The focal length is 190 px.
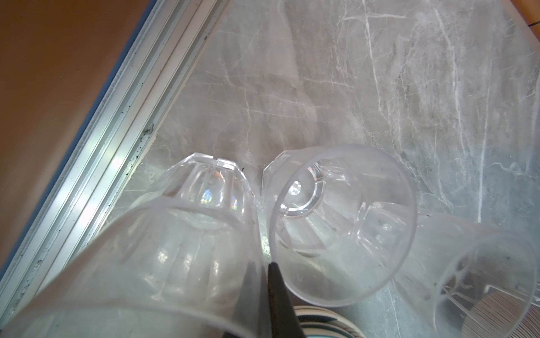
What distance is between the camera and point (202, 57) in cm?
15.7

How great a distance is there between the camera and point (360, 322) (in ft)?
0.735

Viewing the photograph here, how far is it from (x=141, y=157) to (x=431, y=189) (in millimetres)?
300

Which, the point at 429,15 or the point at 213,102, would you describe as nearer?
the point at 213,102

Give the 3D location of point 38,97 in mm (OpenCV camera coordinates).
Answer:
(-192, -55, 161)

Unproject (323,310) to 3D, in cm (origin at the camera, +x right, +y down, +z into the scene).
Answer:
(5.7, 12.8, 17.9)

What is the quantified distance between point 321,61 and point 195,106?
0.119 meters

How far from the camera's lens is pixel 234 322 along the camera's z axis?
2.49 inches

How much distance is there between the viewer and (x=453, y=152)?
212 mm

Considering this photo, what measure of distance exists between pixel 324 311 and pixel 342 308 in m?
0.054

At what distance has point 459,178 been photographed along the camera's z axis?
21.9cm

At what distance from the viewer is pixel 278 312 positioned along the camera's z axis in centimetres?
6.4

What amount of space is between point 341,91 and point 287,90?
54mm

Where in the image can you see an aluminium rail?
(111,146)

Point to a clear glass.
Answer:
(163, 257)

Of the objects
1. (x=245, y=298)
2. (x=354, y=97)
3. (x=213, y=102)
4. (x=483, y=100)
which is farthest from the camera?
(x=483, y=100)

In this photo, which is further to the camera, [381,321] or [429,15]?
[381,321]

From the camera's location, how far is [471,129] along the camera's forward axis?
21.2cm

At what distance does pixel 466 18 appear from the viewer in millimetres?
192
